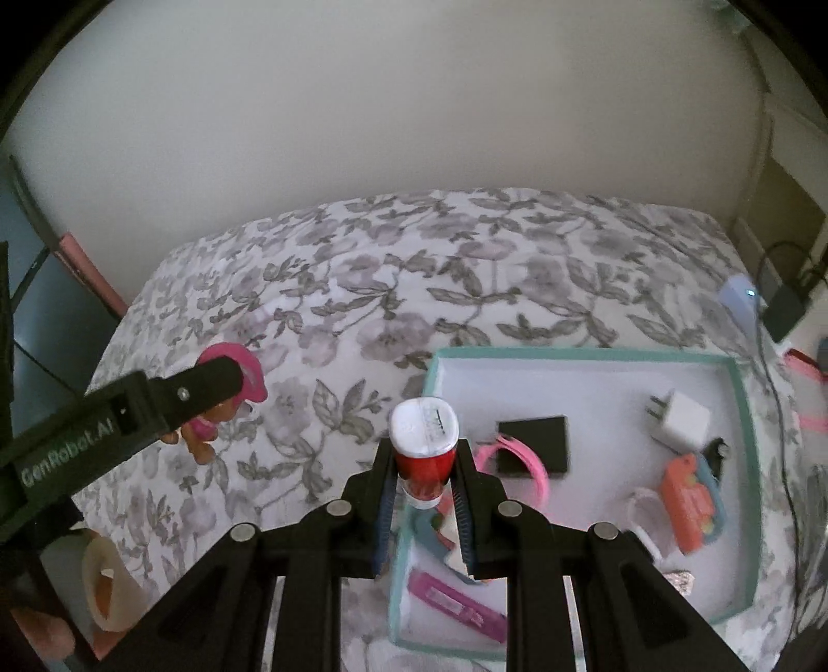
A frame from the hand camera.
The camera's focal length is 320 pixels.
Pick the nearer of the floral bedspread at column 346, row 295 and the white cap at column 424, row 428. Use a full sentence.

Out of the floral bedspread at column 346, row 295 and the white cap at column 424, row 428, closest to the camera is the white cap.

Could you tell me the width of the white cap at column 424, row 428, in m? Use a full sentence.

The span of the white cap at column 424, row 428 from edge to edge is 0.021 m.

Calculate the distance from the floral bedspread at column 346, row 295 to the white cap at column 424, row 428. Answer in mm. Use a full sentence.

The segment joining the floral bedspread at column 346, row 295 and the white cap at column 424, row 428 has a length of 295 mm.

